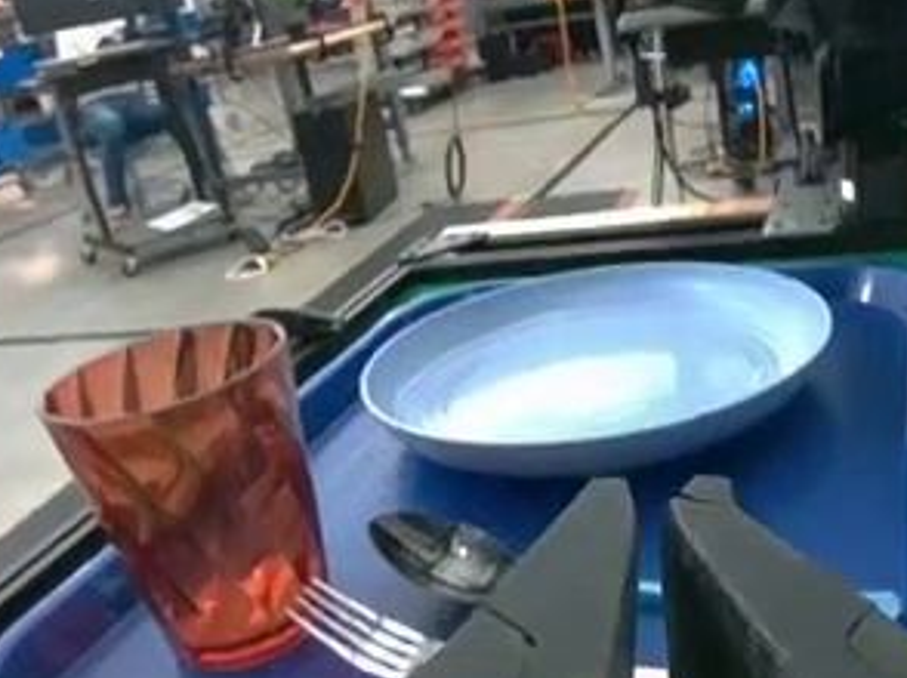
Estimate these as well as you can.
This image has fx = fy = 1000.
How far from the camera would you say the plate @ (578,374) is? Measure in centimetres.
57.5 centimetres
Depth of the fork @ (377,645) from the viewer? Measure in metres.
0.376 metres
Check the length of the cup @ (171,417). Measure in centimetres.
13.3 centimetres
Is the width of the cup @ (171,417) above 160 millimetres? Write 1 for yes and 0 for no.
0
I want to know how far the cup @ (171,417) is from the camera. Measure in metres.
0.336 metres
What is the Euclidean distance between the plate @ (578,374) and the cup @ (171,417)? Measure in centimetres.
27.9 centimetres
